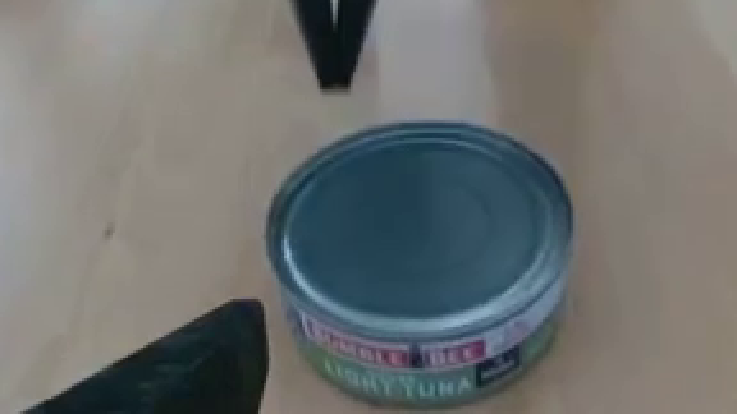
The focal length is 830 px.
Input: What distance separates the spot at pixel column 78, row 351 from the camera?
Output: Around 25.1 centimetres.
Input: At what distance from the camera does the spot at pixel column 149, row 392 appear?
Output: Roughly 7.8 centimetres.
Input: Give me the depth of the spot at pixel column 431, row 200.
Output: It's about 23.6 centimetres away.
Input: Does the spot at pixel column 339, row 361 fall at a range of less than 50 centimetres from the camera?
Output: yes
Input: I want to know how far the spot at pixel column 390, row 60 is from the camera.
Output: Around 34.9 centimetres.
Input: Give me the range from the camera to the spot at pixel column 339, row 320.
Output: That's 21.0 centimetres.
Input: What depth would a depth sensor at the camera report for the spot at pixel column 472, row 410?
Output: Roughly 22.2 centimetres.
